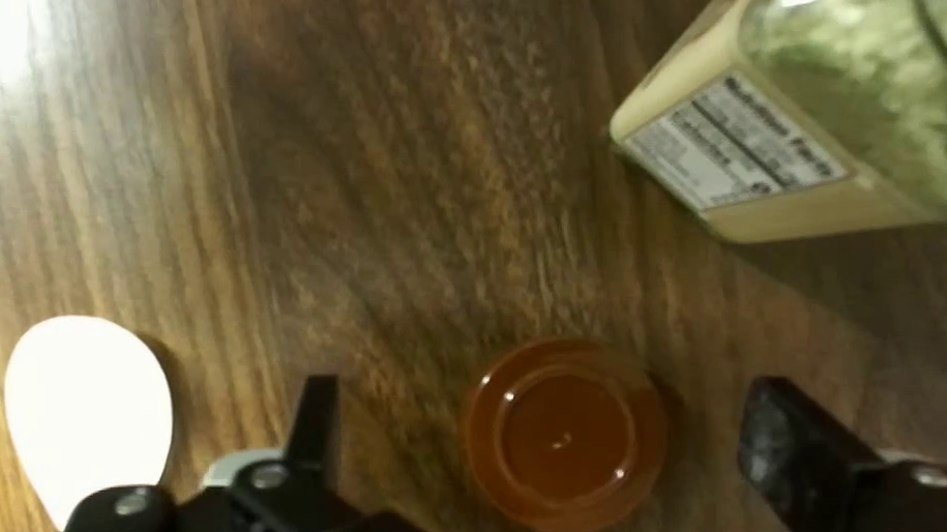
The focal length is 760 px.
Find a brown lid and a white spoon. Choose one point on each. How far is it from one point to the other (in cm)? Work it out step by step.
Brown lid: pixel (563, 427), depth ≈ 16.6 cm
White spoon: pixel (89, 417), depth ≈ 17.2 cm
Gap in the image plane ≈ 10.6 cm
Depth gap = 17.2 - 16.6 = 0.6 cm
Total distance = √(gap in the image plane² + depth gap²) = √(10.6² + 0.6²) = 10.6 cm
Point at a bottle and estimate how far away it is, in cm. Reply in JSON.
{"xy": [839, 112], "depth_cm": 10.0}
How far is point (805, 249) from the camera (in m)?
0.176
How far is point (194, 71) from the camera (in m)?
0.176
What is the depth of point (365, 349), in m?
0.179
